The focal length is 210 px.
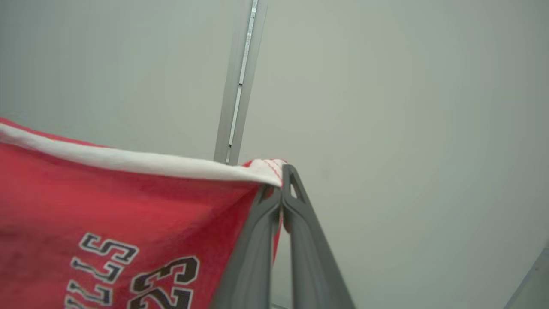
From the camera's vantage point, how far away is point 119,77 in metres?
0.553

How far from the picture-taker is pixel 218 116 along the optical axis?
0.542m

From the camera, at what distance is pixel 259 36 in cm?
49.1

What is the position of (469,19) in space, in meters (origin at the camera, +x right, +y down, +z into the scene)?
(0.398, -0.276, 0.413)

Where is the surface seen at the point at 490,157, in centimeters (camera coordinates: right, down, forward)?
(47.4, 0.5, 45.2)

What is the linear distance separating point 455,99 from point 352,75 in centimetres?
22.1

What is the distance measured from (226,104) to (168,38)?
218 mm

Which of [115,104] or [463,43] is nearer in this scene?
[463,43]

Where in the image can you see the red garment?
(128, 206)

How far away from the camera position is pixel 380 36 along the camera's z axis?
1.468 ft

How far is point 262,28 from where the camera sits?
487 millimetres

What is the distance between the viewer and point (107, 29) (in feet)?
1.741

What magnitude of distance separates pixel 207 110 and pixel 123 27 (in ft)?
0.996

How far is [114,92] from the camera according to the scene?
22.14 inches

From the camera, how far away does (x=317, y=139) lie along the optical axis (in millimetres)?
507

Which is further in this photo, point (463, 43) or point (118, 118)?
point (118, 118)

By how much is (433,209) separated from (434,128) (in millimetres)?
192
